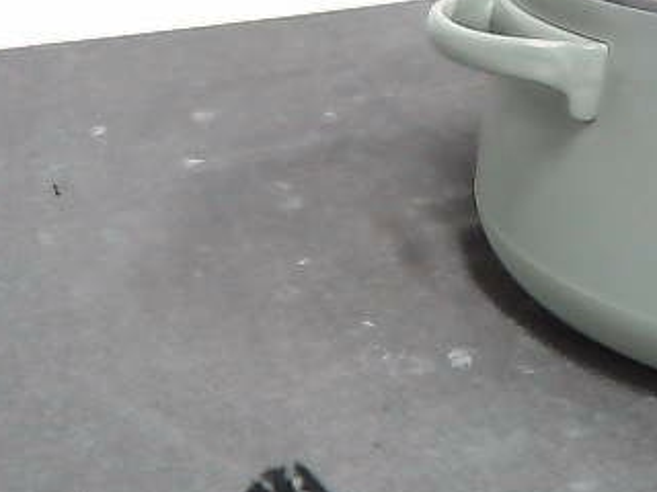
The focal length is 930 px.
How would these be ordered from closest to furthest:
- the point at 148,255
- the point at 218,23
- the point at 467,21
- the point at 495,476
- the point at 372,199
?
1. the point at 495,476
2. the point at 467,21
3. the point at 148,255
4. the point at 372,199
5. the point at 218,23

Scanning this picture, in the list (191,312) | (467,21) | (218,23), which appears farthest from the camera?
(218,23)

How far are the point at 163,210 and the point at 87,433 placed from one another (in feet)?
0.573

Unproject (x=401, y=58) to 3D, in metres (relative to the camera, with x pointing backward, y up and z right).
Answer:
(-0.665, 0.131, 0.050)

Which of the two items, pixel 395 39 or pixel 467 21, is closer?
pixel 467 21

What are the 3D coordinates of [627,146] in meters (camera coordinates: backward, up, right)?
(-0.301, 0.031, 0.093)

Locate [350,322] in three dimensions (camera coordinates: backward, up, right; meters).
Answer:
(-0.385, -0.032, 0.009)

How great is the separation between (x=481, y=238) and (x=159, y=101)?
26.6 centimetres

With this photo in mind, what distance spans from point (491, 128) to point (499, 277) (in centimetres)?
7.6

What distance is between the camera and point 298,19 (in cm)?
76.0

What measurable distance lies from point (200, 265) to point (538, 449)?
0.601ft

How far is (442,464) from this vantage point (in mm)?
311

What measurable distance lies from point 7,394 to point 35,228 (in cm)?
13.7

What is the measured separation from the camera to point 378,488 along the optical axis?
0.302 meters

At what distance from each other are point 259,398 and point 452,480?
0.262 ft

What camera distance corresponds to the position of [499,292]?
15.83 inches

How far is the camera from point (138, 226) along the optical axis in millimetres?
464

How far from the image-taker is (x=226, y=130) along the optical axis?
22.36 inches

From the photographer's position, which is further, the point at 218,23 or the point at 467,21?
the point at 218,23

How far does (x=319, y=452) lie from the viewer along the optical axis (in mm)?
317

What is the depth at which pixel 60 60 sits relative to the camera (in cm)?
69.3

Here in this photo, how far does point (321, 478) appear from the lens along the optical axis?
0.306 metres

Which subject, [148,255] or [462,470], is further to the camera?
[148,255]
